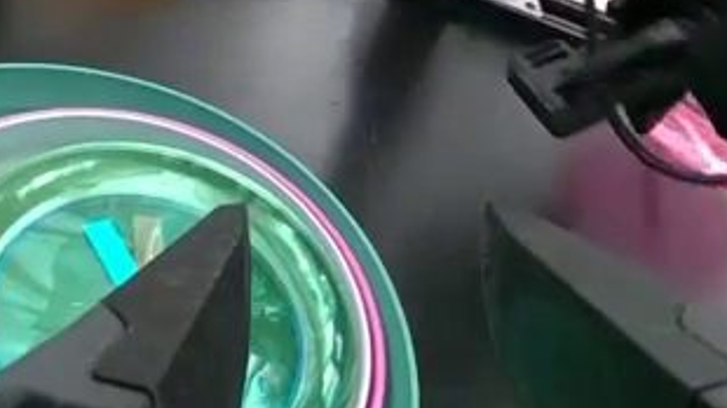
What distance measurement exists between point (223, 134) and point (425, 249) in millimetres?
128

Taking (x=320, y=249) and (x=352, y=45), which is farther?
(x=352, y=45)

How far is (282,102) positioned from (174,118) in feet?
0.380

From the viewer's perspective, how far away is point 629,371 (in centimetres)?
7.2

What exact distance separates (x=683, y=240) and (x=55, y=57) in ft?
1.312

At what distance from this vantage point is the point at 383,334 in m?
0.311

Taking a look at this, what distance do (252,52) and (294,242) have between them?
0.606 ft

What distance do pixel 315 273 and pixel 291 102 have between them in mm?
158

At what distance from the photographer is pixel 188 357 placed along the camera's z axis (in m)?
0.071

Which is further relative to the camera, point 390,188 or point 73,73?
point 390,188

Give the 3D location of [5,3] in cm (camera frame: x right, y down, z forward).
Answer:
(-20.2, -11.3, 40.6)

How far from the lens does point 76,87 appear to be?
1.060ft

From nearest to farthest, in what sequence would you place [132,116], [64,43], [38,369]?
[38,369]
[132,116]
[64,43]

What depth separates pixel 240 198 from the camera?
1.077 feet

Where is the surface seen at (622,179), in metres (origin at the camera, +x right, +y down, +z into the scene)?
(0.173, -0.018, 0.537)

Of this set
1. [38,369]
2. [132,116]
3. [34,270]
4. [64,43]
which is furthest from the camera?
[64,43]

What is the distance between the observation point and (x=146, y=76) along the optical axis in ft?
1.355

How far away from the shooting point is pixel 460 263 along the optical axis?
1.352 ft

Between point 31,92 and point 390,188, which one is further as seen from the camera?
point 390,188

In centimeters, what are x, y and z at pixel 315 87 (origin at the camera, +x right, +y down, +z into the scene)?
(-3.0, -7.2, 46.7)

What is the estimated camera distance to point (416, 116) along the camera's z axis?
0.490 m

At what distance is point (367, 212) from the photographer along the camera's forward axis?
410mm
